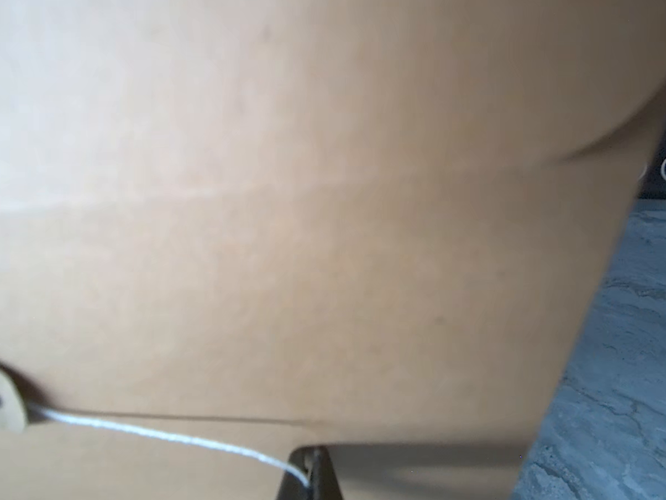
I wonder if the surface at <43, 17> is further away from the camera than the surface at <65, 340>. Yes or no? No
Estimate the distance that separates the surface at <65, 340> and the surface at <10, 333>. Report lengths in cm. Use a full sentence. Taking depth into account, the surface at <65, 340> and the surface at <10, 333> are 1.1 centimetres apart.
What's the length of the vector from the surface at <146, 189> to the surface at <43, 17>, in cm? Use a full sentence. distance from the surface at <146, 189> to the surface at <43, 17> is roughly 2.1 centimetres
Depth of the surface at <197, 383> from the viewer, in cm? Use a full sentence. The surface at <197, 383> lies at roughly 7.7 centimetres from the camera.
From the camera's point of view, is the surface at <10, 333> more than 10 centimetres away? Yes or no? No
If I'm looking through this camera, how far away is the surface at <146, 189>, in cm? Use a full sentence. Along the camera's viewing axis, the surface at <146, 189> is 5.1 centimetres out.
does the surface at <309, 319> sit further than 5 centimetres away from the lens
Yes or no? Yes
